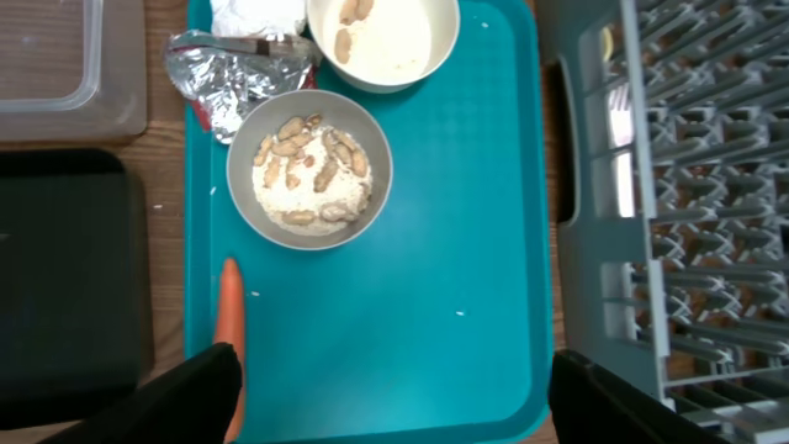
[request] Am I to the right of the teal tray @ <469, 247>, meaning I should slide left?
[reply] nope
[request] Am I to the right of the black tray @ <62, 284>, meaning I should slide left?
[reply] yep
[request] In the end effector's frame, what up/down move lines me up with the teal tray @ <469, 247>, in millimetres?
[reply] 105 mm down
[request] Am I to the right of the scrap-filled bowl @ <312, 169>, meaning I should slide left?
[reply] yep
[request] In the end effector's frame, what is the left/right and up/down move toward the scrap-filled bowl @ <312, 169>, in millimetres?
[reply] 68 mm left; 33 mm down
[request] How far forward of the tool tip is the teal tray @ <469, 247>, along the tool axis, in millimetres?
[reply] ~242 mm
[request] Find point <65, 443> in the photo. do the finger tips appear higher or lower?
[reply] higher
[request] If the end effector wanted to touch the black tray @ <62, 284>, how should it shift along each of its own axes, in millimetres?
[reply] 259 mm left; 106 mm down; 184 mm forward
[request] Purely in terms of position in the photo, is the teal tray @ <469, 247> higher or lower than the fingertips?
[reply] higher
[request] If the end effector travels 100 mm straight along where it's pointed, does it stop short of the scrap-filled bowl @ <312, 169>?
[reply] yep
